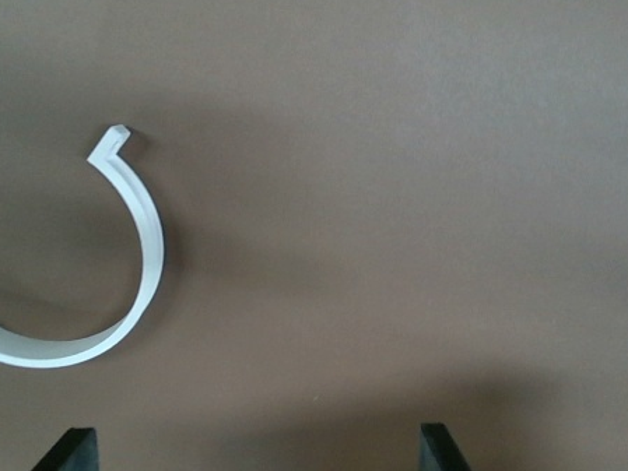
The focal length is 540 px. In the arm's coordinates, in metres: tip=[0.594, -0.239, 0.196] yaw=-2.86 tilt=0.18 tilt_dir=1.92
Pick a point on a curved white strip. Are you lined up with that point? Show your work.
Curved white strip: at (150, 250)
Going straight down, the gripper lands at: (275, 245)
Gap right in the image ≈ -0.078 m
Gap up in the image ≈ 0.004 m
Image right, in the arm's axes = (cos(yaw), sin(yaw)) = (cos(-2.86), sin(-2.86)) = (-0.961, -0.278)
Image up, in the arm's axes = (-sin(yaw), cos(yaw)) = (0.278, -0.961)
Move = gap right × image right + gap up × image up = -0.078 × (-0.961, -0.278) + 0.004 × (0.278, -0.961) = (0.076, 0.018) m
Goal = tip + move = (0.594, -0.239) + (0.076, 0.018) = (0.670, -0.221) m
Length of the move = √(0.076² + 0.018²) = 0.078 m
Lined up (within 0.02 m)? 0.078 ≥ 0.02, so no
